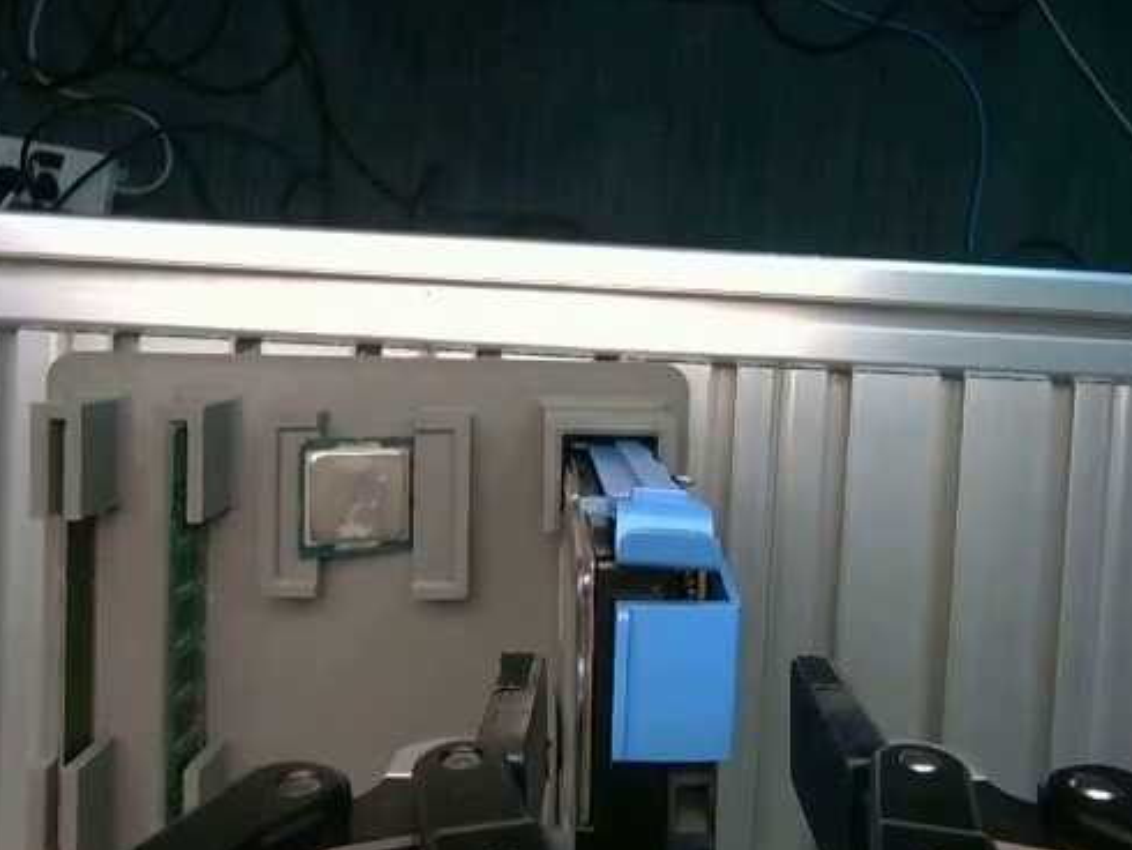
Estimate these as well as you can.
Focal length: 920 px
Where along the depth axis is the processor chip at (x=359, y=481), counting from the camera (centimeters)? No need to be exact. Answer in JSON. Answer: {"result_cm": 29}
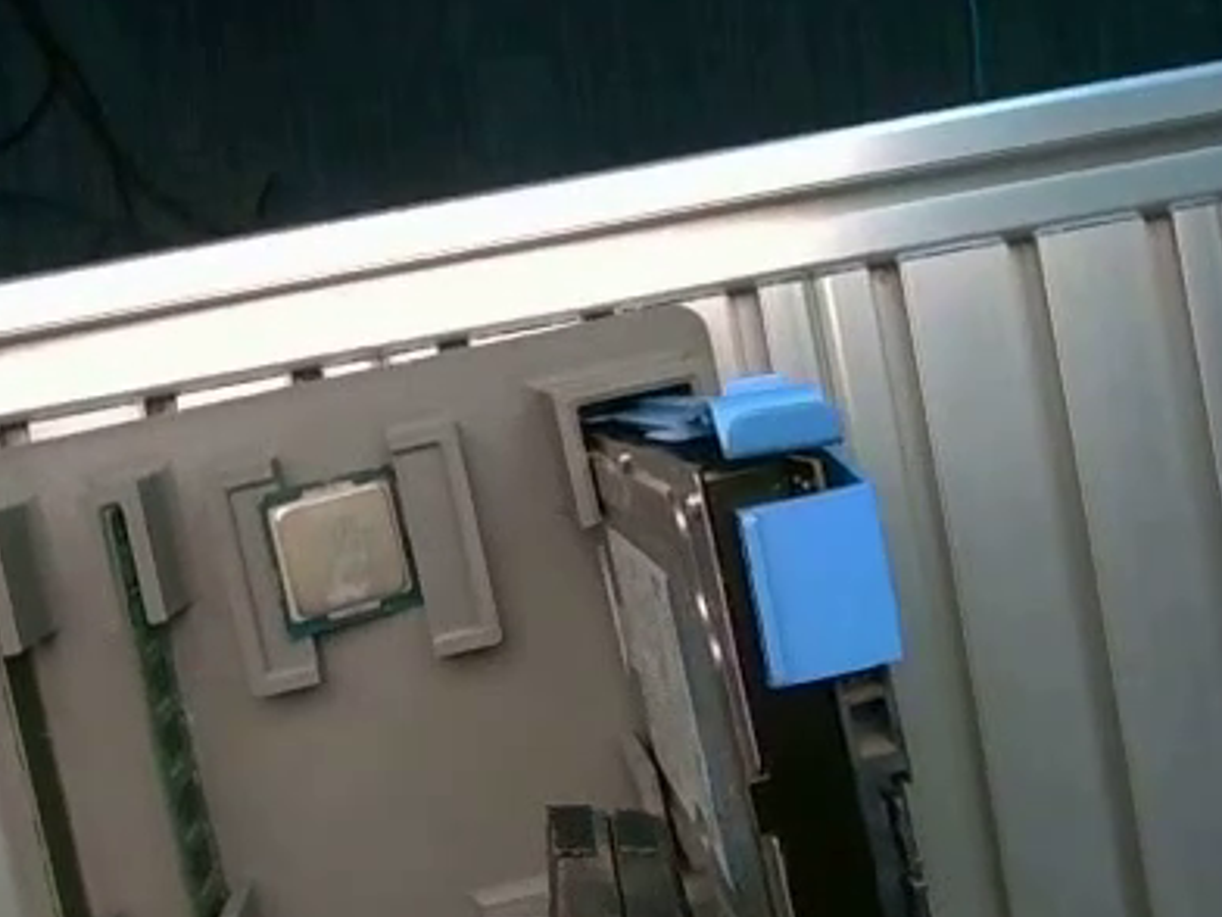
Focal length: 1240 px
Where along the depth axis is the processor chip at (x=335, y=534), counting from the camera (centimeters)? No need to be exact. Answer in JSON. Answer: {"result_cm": 31}
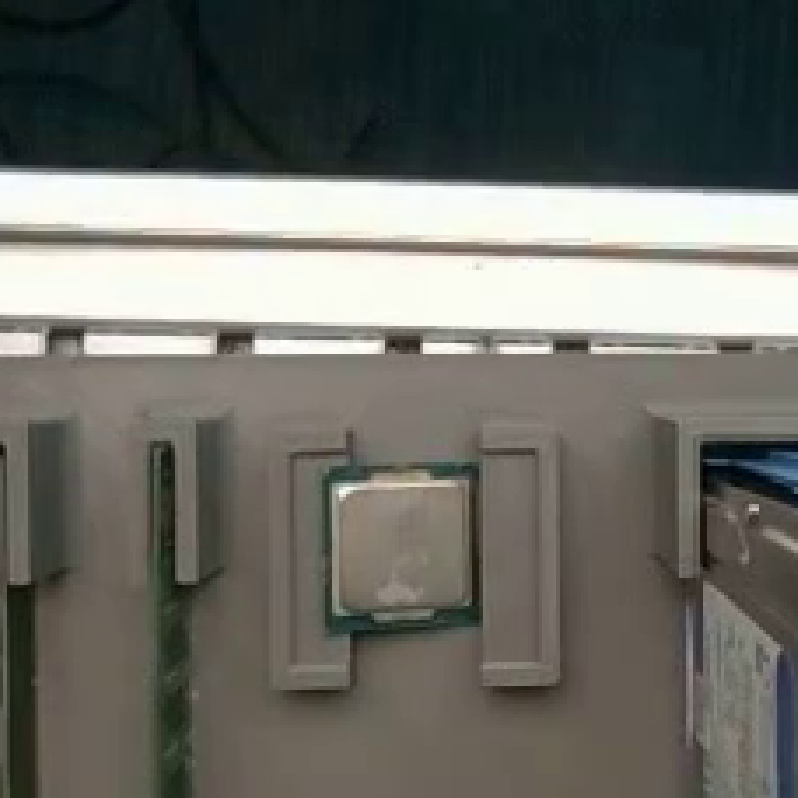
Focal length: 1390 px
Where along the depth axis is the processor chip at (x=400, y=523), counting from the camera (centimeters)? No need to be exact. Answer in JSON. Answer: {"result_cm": 31}
